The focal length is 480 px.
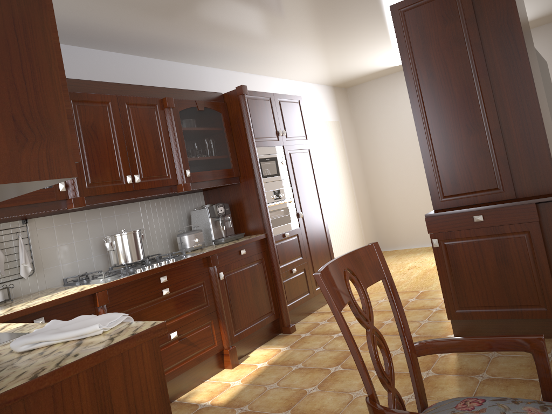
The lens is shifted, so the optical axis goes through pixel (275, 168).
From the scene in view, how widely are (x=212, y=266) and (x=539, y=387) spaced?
2.00 m

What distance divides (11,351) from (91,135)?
67.5 inches

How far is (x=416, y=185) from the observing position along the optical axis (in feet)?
21.7

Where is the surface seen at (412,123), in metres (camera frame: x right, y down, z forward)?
(1.88, -0.63, 6.58)

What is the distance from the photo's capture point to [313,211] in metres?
4.57

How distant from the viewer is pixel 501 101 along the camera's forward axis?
2882 millimetres

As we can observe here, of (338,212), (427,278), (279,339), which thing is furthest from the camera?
(338,212)

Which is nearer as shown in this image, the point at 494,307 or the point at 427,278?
the point at 494,307

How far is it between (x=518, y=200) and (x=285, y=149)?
2129 millimetres

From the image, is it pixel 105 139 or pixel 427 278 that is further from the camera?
pixel 427 278

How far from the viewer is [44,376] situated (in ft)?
3.52

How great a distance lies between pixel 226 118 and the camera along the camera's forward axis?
3957 millimetres

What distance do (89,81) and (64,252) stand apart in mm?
1116

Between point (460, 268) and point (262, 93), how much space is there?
2237 millimetres

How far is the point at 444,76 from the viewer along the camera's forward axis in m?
3.04

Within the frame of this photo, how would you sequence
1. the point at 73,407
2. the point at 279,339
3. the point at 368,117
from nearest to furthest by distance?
1. the point at 73,407
2. the point at 279,339
3. the point at 368,117

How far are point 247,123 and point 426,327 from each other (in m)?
2.03

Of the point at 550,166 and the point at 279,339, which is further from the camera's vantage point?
the point at 279,339

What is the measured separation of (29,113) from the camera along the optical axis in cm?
119

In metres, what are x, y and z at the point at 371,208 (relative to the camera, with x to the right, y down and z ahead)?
(1.41, 0.59, 7.01)

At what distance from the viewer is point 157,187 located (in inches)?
128

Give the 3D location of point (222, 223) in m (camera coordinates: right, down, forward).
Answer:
(-0.42, 0.43, 3.74)

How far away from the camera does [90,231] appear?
3271mm
